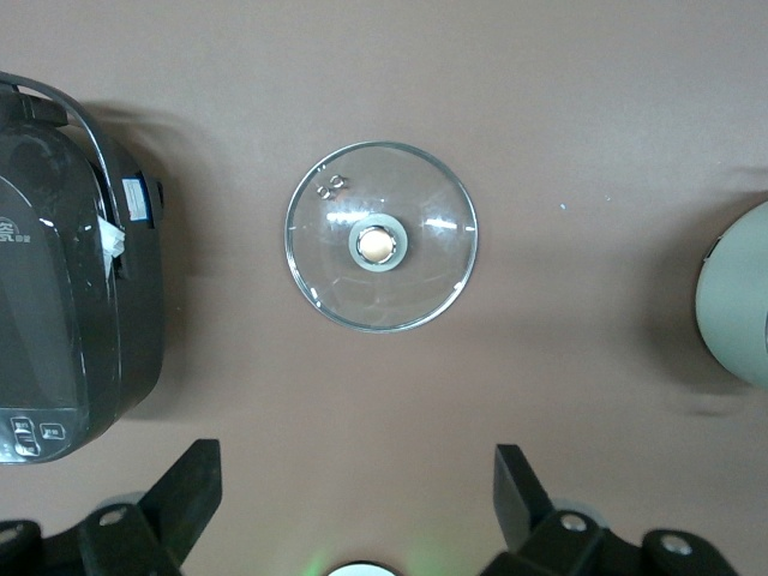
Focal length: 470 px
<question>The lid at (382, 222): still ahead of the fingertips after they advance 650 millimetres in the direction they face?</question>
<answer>no</answer>
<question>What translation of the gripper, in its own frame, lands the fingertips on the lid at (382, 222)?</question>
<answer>3 millimetres to the right, 111 millimetres up, 390 millimetres forward</answer>
